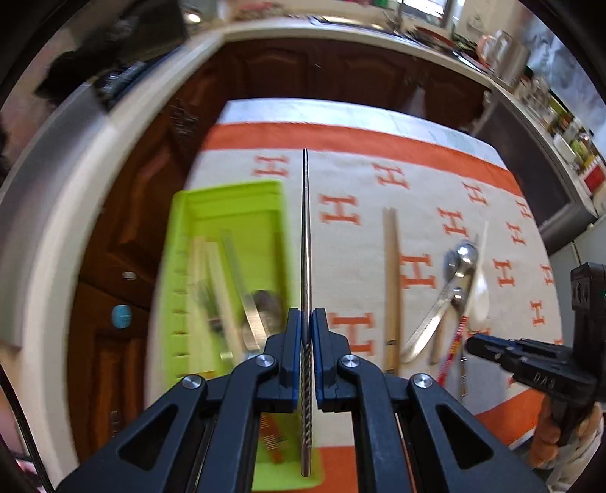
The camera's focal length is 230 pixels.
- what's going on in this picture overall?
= a gripper holds a thin metal stick upright over a kitchen table with a patterned orange and white cloth, a green tray of utensils and some loose spoons and sticks, while a second gripper is held by a hand on the right.
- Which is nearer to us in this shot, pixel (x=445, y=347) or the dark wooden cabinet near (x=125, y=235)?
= pixel (x=445, y=347)
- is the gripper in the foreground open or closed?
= closed on a thin metal stick
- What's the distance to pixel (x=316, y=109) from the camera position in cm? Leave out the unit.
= 39.0
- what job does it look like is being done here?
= sorting utensils into a tray
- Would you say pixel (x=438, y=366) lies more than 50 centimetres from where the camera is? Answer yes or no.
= no
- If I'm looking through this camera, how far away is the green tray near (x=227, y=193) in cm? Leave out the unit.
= 24.3
